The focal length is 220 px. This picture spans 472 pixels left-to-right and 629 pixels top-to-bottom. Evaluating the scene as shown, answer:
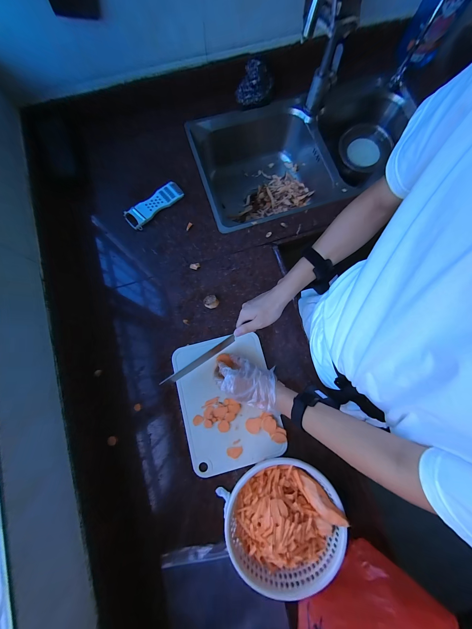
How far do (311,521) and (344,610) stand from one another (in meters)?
0.128

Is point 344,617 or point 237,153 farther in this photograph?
point 237,153

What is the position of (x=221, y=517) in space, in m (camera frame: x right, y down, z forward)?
(-0.032, 0.438, 0.478)

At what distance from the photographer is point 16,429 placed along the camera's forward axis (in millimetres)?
365

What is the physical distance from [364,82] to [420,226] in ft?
2.697

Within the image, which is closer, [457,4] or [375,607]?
[375,607]

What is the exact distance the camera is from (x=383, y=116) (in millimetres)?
738

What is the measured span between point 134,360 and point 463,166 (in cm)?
60.5

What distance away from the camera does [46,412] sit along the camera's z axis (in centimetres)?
40.7

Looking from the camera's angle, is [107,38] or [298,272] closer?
[298,272]

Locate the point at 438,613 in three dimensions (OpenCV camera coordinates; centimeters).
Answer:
(33.2, 49.1, 36.5)

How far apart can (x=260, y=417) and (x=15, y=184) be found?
0.794 meters

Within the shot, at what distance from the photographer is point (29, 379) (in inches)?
16.17

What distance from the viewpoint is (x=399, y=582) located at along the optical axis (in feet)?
1.289

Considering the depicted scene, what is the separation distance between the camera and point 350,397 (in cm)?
41.8

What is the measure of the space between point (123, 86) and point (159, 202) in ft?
1.076

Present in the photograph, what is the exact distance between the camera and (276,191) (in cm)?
80.8

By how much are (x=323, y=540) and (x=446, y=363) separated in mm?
458

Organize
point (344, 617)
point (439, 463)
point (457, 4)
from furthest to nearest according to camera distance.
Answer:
point (457, 4)
point (344, 617)
point (439, 463)

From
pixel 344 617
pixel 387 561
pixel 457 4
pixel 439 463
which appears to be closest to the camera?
pixel 439 463

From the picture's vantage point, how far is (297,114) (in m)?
0.685

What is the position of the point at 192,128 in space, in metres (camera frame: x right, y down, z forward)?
(-0.128, -0.547, 0.652)

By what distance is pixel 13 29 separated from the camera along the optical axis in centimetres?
47.0
